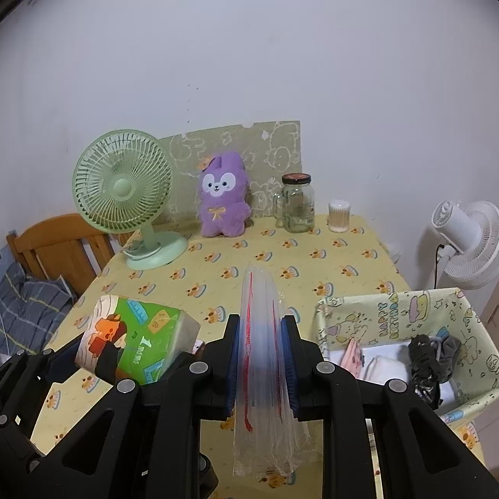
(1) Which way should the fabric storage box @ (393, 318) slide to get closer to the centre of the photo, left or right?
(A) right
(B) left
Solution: B
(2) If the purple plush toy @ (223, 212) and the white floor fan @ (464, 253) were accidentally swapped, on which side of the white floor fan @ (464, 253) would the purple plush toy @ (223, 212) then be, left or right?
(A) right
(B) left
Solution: A
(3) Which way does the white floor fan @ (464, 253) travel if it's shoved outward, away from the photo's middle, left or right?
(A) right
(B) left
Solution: A
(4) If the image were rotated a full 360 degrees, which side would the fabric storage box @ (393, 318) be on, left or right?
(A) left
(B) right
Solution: B
